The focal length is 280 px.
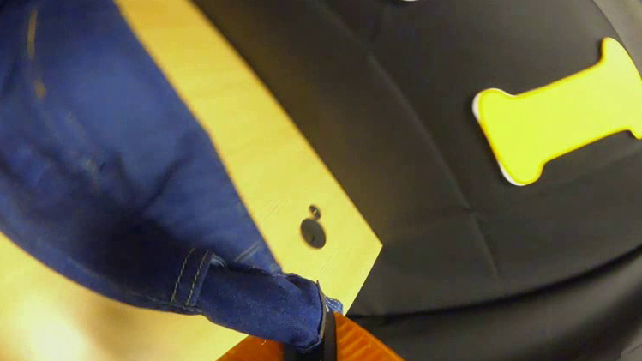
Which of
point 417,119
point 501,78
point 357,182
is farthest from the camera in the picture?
point 357,182

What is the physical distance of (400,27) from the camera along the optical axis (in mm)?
284

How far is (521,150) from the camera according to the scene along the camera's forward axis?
29.4 cm

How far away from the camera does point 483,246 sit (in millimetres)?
428

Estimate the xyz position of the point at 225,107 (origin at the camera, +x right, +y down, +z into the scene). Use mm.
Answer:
(-153, -136, 414)

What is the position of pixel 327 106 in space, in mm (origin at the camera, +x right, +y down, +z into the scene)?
(12, -140, 445)

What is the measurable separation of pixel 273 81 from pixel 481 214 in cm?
45.1

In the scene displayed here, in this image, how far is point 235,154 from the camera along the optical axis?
15.28 inches

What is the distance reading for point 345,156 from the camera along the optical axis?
1.624 ft

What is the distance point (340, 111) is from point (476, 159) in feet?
0.752

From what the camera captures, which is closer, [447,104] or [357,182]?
[447,104]

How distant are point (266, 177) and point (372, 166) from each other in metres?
0.185

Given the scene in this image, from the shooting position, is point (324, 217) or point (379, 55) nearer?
point (379, 55)

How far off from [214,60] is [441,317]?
75.7 centimetres

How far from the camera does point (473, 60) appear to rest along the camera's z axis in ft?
0.867

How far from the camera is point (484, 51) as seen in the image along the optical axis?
0.249 meters

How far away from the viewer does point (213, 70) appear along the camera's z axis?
423 mm

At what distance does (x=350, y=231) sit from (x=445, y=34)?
16.08 inches

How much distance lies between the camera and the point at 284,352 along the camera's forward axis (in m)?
0.083

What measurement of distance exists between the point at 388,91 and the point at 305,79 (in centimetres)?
14.6

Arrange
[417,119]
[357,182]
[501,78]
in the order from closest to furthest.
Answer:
[501,78], [417,119], [357,182]

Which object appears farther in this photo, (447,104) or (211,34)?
(211,34)

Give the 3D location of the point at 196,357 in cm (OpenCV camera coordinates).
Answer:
(-12.5, 20.4, 20.3)
